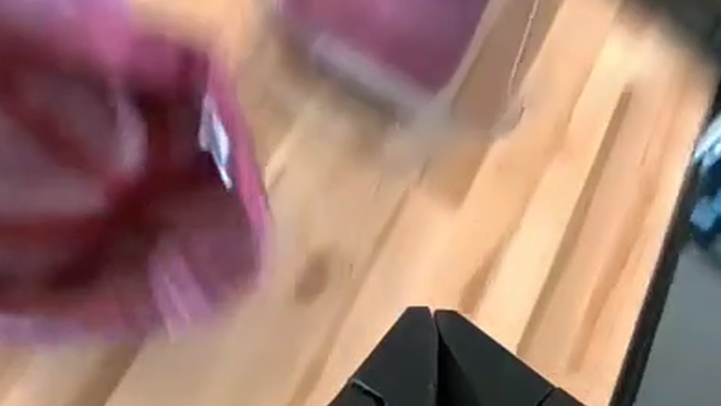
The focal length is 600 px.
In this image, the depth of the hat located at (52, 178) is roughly 32.9 centimetres.
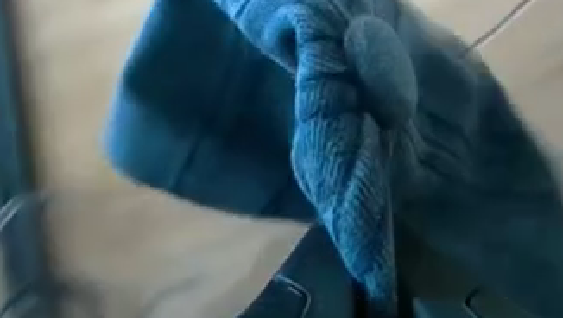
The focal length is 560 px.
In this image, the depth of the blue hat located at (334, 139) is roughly 8.8 centimetres.
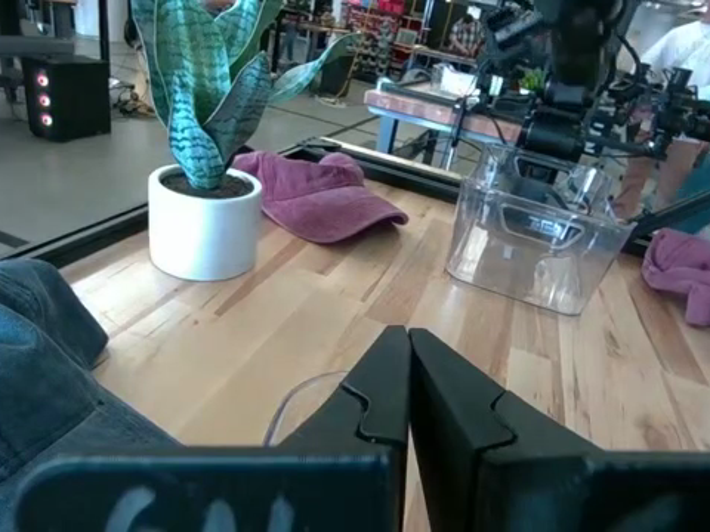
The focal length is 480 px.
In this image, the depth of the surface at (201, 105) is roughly 39.2 centimetres.
